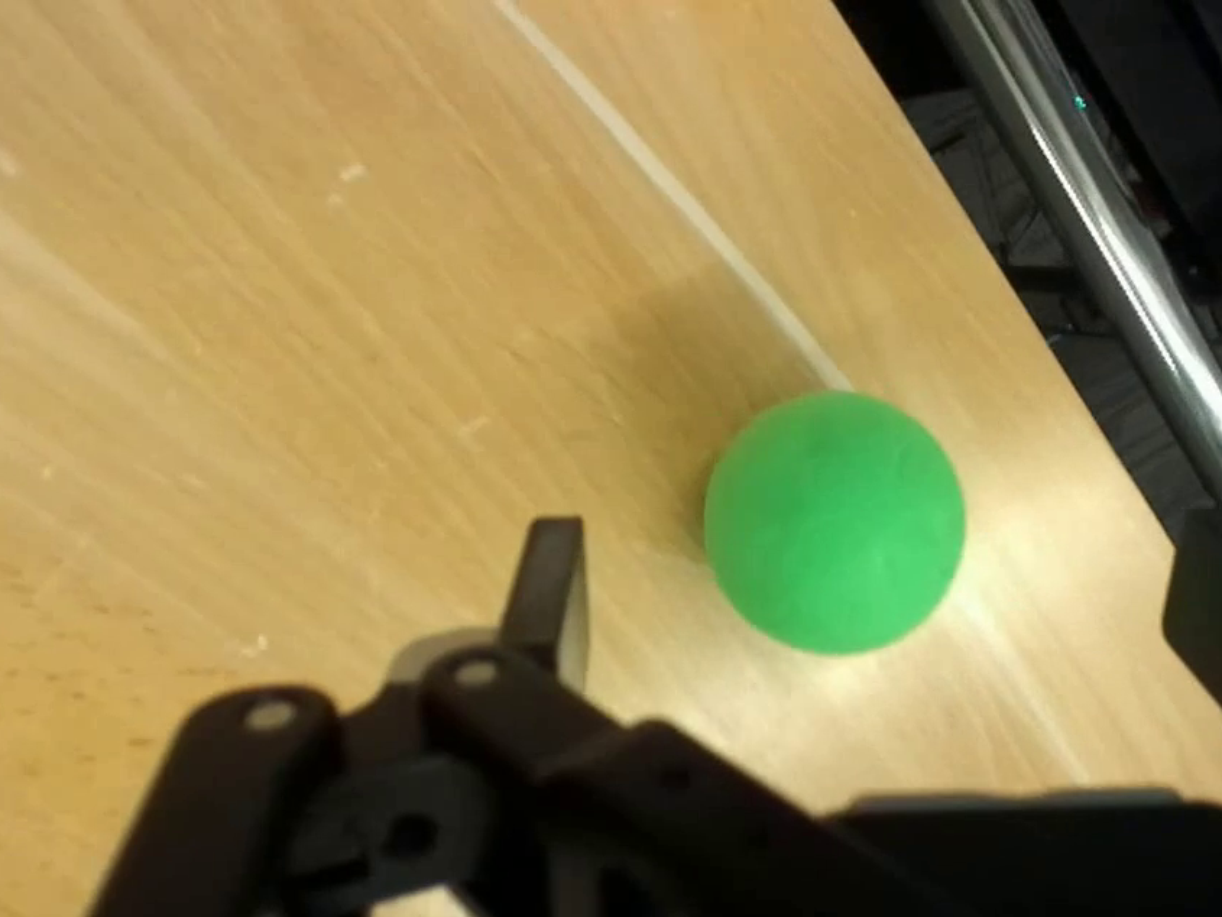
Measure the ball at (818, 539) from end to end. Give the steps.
True size ~ 5.9 cm
Opposite edges: (742, 616), (927, 431)
Size in pixels = sqrt((927 - 742)**2 + (616 - 431)**2) = 262 px
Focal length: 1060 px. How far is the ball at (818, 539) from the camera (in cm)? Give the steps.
Distance from the camera = focal length * true size / size in pixels = 1060 * 5.9 / 262 = 23.9 cm
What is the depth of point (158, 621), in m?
0.23
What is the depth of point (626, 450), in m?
0.26
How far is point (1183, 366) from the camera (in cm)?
41.0
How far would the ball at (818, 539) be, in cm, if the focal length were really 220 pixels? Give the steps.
Distance from the camera = focal length * true size / size in pixels = 220 * 5.9 / 262 = 5.0 cm
